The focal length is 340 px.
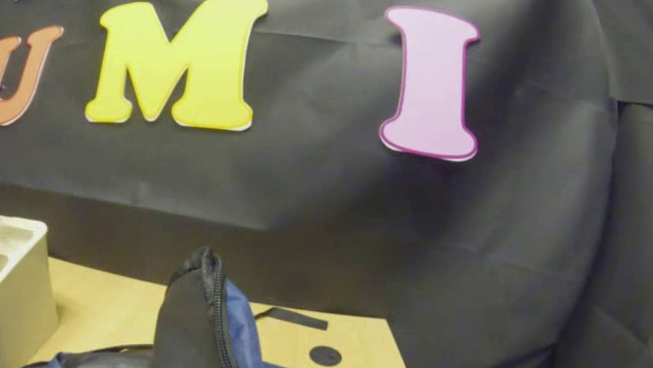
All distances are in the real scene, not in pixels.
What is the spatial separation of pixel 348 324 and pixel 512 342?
37.0 cm

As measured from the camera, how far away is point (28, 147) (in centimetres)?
57.2

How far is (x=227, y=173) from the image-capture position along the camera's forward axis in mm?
568

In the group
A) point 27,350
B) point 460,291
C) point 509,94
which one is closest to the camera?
point 27,350

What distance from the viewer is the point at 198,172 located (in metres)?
0.571

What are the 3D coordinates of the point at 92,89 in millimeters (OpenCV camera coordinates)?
(-462, -260, 568)

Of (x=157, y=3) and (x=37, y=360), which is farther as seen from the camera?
(x=157, y=3)

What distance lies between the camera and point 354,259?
59.6 cm

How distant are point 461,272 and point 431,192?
7.18 inches

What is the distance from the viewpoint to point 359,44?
53.6 cm

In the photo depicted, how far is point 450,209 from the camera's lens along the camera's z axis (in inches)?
22.11

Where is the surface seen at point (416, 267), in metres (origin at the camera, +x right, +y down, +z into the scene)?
(0.170, 0.162, 0.592)

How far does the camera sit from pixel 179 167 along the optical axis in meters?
0.571

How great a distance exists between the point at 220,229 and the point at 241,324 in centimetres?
46.5

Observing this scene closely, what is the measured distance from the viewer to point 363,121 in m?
0.538

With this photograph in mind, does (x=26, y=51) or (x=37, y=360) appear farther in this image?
(x=26, y=51)

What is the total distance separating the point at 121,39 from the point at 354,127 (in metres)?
0.512

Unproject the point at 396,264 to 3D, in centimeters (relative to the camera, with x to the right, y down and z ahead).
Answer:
(13.1, 15.7, 59.5)

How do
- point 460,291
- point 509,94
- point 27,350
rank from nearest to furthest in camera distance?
point 27,350
point 509,94
point 460,291

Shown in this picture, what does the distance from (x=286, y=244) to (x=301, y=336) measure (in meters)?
0.192

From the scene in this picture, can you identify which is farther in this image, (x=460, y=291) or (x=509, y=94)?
(x=460, y=291)

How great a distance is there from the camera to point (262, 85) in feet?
1.814

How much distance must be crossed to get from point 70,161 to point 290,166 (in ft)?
1.558
